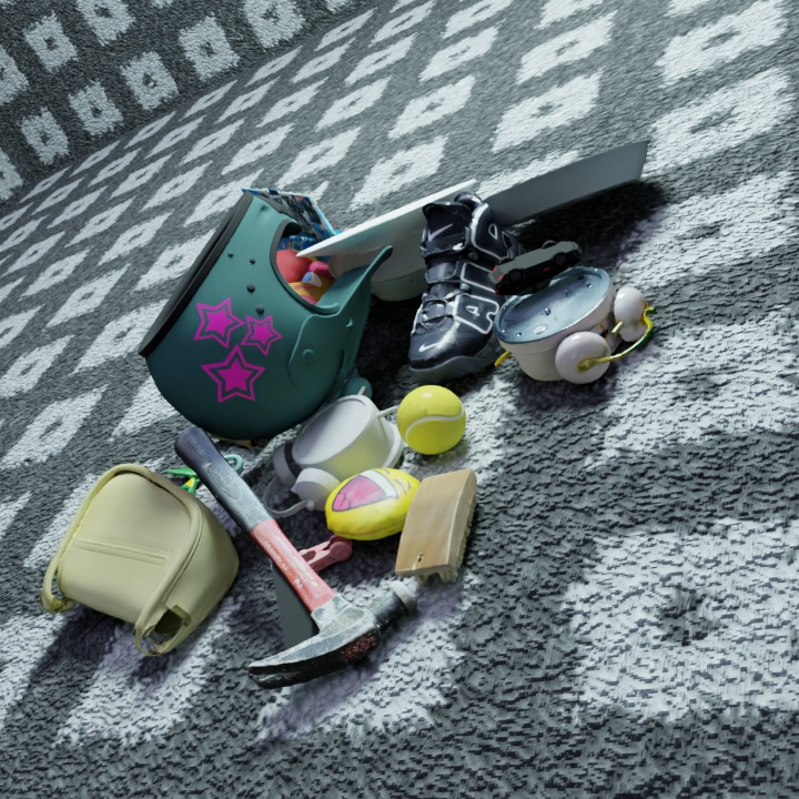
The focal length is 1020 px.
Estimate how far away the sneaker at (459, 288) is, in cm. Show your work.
Edges: (474, 193), (454, 378)
Actual size parallel to the image plane ≈ 19.9 cm
Size in pixels = √((474 − 454)² + (378 − 193)²) = 186 px
Distance = focal length × actual size / size in pixels = 1020 × 19.9 / 186 = 109.1 cm
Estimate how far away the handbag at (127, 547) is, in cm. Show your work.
Edges: (135, 463), (61, 612)
Actual size parallel to the image plane ≈ 17.0 cm
Size in pixels = √((135 − 61)² + (612 − 463)²) = 166 px
Distance = focal length × actual size / size in pixels = 1020 × 17.0 / 166 = 104.5 cm
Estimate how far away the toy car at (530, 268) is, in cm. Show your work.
Edges: (493, 288), (580, 248)
Actual size parallel to the image plane ≈ 9.3 cm
Size in pixels = √((580 − 493)² + (288 − 248)²) = 96 px
Distance = focal length × actual size / size in pixels = 1020 × 9.3 / 96 = 98.8 cm
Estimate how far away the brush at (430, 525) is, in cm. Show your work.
Edges: (447, 472), (425, 580)
Actual size parallel to the image plane ≈ 9.2 cm
Size in pixels = √((447 − 425)² + (580 − 472)²) = 110 px
Distance = focal length × actual size / size in pixels = 1020 × 9.2 / 110 = 85.3 cm
